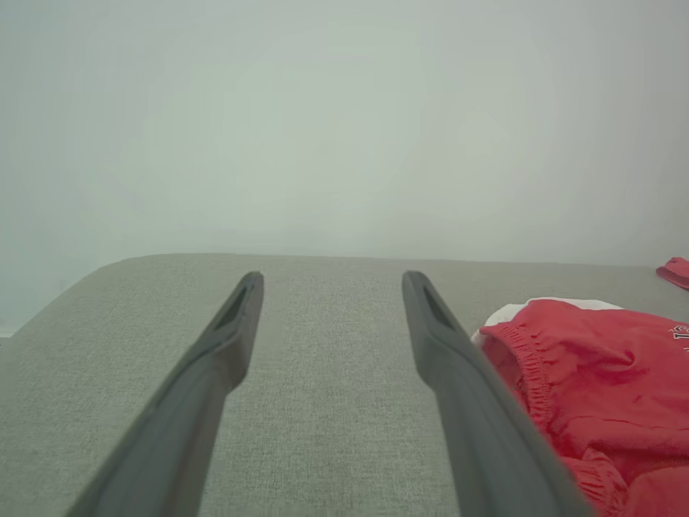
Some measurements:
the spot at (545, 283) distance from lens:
46 centimetres
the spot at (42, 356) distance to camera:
29 centimetres
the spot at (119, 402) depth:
25 centimetres
